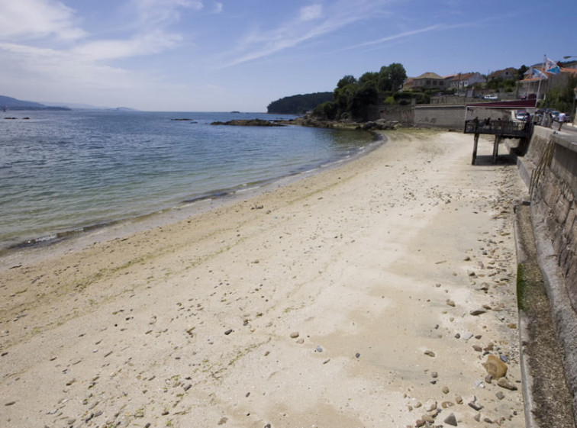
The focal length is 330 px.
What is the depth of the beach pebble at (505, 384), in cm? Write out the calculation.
Opposite edges: (497, 380), (517, 389)
Actual span ≈ 26.9 cm
Span in pixels = √((517 - 497)² + (389 - 380)²) = 22 px
Distance from the camera = focal length × actual span / span in pixels = 330 × 26.9 / 22 = 403.5 cm
